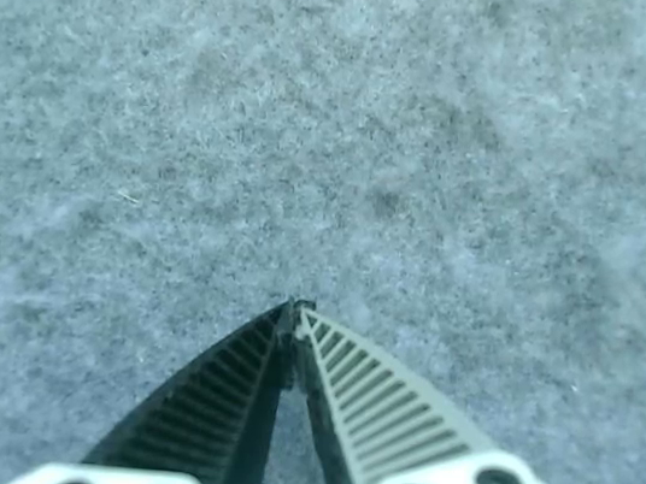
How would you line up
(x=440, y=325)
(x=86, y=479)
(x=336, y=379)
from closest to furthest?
(x=86, y=479)
(x=336, y=379)
(x=440, y=325)

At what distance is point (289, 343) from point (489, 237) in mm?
57

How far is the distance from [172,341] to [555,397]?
9.6 centimetres

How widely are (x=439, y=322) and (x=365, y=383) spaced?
4.2 cm

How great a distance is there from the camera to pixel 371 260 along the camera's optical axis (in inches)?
5.43

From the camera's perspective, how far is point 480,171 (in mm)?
138

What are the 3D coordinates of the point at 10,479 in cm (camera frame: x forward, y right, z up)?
(13.9, -7.9, -6.0)

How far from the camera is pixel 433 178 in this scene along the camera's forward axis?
13.9 centimetres

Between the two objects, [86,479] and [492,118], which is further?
[492,118]

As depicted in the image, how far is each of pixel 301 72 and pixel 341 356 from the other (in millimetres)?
77

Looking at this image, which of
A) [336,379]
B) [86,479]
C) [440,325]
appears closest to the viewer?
[86,479]

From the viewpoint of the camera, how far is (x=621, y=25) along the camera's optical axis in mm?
139

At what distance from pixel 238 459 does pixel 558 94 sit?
0.378ft

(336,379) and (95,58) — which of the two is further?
(95,58)

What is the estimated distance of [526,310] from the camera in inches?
5.29

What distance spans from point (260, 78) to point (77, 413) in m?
0.098

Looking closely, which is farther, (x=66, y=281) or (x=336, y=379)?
(x=66, y=281)

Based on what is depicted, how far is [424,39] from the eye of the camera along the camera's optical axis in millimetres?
142

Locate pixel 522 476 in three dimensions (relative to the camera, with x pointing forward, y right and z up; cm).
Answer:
(7.4, 2.7, -3.2)

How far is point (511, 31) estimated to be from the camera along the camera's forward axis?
0.141 meters

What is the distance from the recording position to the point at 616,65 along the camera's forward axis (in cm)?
13.8

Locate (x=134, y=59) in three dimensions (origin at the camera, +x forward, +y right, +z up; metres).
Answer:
(0.147, -0.051, 0.049)

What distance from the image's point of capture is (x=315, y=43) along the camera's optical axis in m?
0.144
